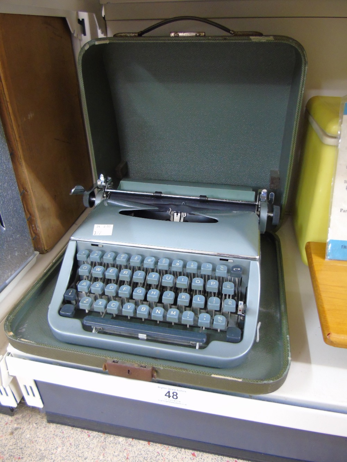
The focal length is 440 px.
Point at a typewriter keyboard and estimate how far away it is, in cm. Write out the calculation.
Location: (156, 298)
Endpoints: (67, 288), (245, 307)
Apparent span = √((245 - 67)² + (307 - 288)²) = 179 px
True span ≈ 22.5 cm
Distance = focal length × true span / apparent span = 440 × 22.5 / 179 = 55.3 cm
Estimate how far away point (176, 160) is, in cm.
72.5
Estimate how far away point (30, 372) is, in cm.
54.3
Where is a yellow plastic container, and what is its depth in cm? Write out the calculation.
Location: (316, 171)
Endpoints: (306, 263), (324, 96)
Apparent span = √((324 - 306)² + (263 - 96)²) = 168 px
True span ≈ 23.0 cm
Distance = focal length × true span / apparent span = 440 × 23.0 / 168 = 60.2 cm
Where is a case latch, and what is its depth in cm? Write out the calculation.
Location: (129, 370)
Endpoints: (102, 366), (155, 375)
Apparent span = √((155 - 102)² + (375 - 366)²) = 54 px
True span ≈ 6.2 cm
Distance = focal length × true span / apparent span = 440 × 6.2 / 54 = 50.5 cm
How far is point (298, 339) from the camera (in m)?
0.549
